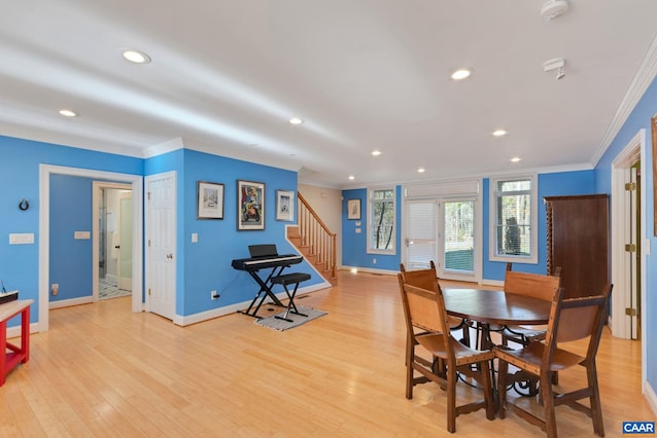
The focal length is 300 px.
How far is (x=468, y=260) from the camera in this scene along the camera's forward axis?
6713 mm

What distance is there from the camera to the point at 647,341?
2.29m

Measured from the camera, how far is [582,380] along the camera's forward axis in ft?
8.33

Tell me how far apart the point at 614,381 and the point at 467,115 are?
2.64 m

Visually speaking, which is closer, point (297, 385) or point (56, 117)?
point (297, 385)

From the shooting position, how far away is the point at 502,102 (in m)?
2.71

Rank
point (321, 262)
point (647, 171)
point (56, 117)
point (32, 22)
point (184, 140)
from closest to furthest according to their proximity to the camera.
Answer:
1. point (32, 22)
2. point (647, 171)
3. point (56, 117)
4. point (184, 140)
5. point (321, 262)

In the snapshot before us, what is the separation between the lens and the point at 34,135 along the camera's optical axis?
359cm

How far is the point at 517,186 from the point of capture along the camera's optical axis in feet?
20.2

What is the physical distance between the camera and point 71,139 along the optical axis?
3.83m

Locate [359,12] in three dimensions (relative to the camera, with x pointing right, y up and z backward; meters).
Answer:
(0.16, 1.06, -1.56)

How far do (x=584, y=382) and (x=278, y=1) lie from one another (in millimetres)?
3527

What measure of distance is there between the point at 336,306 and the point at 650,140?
397cm

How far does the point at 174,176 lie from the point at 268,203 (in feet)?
5.08

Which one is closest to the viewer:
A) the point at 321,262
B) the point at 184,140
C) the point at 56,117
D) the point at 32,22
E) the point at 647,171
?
the point at 32,22

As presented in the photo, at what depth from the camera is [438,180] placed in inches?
277

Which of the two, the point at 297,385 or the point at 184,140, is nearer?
the point at 297,385

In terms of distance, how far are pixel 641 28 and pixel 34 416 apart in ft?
14.6

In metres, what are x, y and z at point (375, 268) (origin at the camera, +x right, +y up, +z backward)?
(1.25, -1.33, -8.08)

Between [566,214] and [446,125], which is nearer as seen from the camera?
[446,125]

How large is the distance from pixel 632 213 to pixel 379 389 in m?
3.49

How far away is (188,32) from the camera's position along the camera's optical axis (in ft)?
5.66

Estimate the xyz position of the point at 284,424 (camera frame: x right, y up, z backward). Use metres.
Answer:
(-0.29, -1.35, -2.00)
